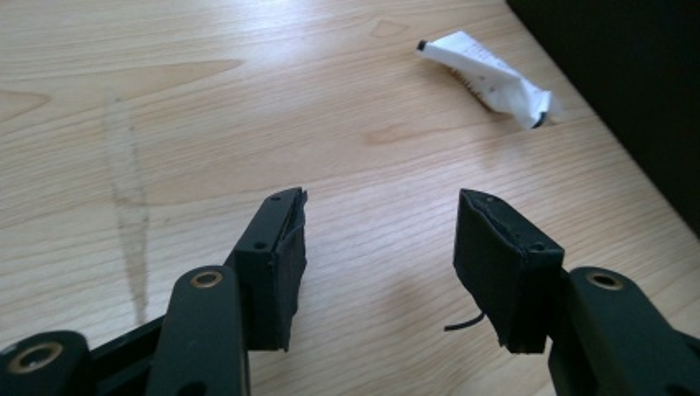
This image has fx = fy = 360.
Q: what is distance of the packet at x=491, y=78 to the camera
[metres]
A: Approx. 0.153 m.
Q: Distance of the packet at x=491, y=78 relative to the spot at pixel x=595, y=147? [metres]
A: Approx. 0.060 m.
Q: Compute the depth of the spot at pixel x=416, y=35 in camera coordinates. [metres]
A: Approx. 0.178 m.
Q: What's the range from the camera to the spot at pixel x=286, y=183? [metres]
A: Approx. 0.132 m.
